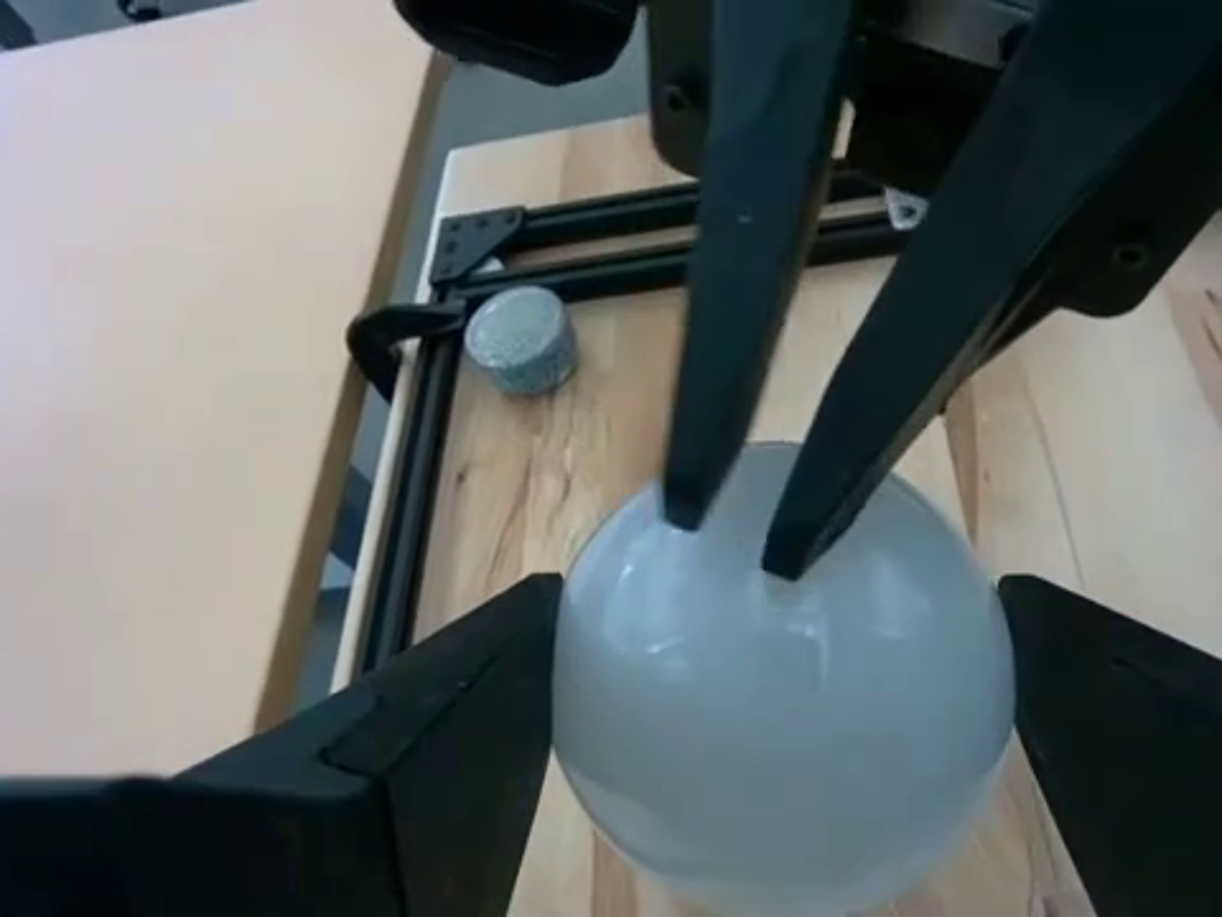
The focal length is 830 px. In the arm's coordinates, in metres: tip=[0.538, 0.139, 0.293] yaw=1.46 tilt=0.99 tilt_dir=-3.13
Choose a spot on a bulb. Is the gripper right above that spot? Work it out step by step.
Bulb: at (777, 676)
Spot straight below the gripper: (786, 610)
Gap right in the image ≈ 0.001 m
Gap up in the image ≈ -0.014 m
Image right, in the arm's axes = (cos(yaw), sin(yaw)) = (cos(1.46), sin(1.46)) = (0.111, 0.994)
Image up, in the arm's axes = (-sin(yaw), cos(yaw)) = (-0.994, 0.111)
Move = gap right × image right + gap up × image up = 0.001 × (0.111, 0.994) + (-0.014) × (-0.994, 0.111) = (0.014, -0.001) m
New position = tip + move = (0.538, 0.139) + (0.014, -0.001) = (0.552, 0.138) m
Distance to move = √(0.014² + (-0.001)²) = 0.014 m
Lined up (within 0.02 m)? 0.014 < 0.02, so yes
